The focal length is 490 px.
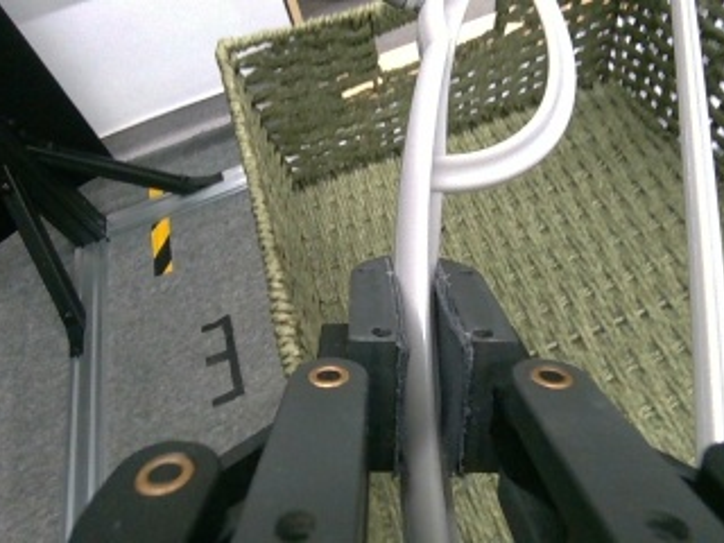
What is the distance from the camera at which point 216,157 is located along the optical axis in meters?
1.38

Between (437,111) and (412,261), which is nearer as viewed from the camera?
(412,261)

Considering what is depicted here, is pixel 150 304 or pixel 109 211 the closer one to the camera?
pixel 150 304

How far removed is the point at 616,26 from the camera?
330 mm

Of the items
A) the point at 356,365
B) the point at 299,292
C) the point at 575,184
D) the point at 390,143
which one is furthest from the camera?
the point at 390,143

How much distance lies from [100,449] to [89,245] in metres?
0.55

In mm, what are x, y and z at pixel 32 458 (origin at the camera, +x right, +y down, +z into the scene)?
(-632, 358, 935)

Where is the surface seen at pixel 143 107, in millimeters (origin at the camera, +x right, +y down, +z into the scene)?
(-604, -454, 1353)

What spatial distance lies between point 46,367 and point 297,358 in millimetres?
1119

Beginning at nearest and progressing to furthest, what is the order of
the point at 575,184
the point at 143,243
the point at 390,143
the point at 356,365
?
the point at 356,365 → the point at 575,184 → the point at 390,143 → the point at 143,243

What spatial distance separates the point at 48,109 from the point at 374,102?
1.03 metres

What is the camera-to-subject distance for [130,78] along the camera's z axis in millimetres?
1282

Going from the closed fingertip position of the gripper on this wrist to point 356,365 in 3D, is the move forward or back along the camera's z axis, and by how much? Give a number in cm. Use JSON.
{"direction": "back", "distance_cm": 3.9}

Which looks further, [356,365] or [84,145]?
[84,145]

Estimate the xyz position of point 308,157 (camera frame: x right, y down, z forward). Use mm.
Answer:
(-37, -80, 345)

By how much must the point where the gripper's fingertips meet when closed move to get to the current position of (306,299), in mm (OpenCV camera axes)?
(-36, 6, 120)

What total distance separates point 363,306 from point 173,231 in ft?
3.99

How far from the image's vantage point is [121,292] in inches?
44.36

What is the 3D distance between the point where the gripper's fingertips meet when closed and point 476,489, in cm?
15.9

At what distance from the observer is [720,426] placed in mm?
102

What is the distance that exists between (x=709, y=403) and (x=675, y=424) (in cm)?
14.7

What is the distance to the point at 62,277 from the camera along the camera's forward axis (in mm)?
1069

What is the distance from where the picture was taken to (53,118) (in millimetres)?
1070

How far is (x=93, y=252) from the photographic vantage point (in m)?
1.22

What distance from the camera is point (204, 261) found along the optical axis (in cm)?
113.3

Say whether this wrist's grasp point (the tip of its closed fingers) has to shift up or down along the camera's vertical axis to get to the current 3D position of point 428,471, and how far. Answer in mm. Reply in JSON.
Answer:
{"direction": "down", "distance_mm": 27}

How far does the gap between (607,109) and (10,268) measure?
1397 millimetres
